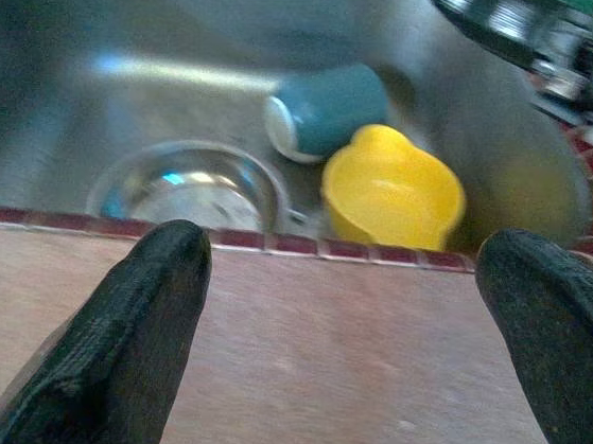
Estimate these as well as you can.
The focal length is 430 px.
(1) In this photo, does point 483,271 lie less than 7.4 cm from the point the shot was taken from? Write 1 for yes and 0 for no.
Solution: 0
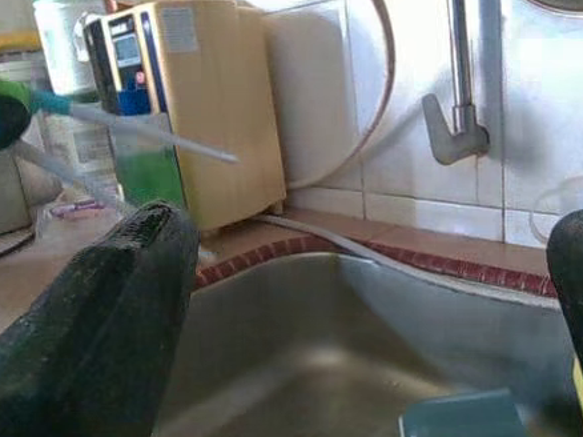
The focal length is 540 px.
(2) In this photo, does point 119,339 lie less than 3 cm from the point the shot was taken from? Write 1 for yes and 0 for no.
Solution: 0
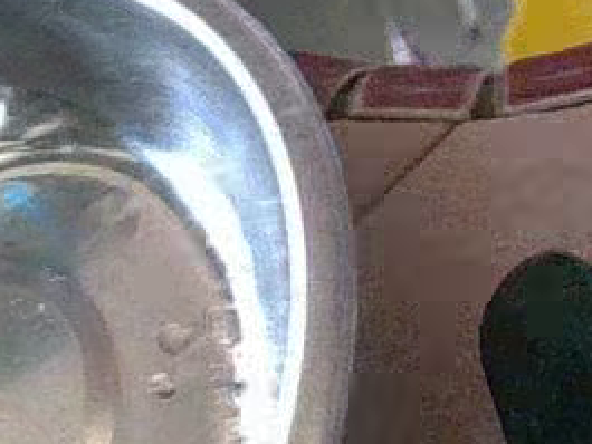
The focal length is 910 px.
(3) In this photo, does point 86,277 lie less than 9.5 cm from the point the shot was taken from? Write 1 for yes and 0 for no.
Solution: 0
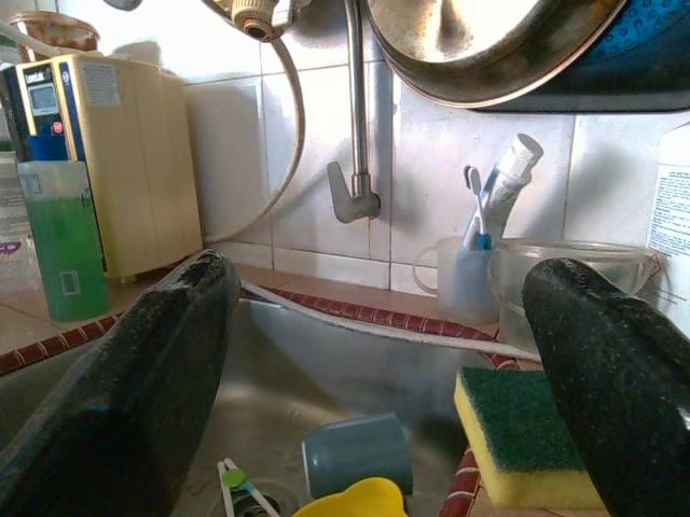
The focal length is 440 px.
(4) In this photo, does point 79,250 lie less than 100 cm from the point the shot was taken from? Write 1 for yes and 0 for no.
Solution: 1
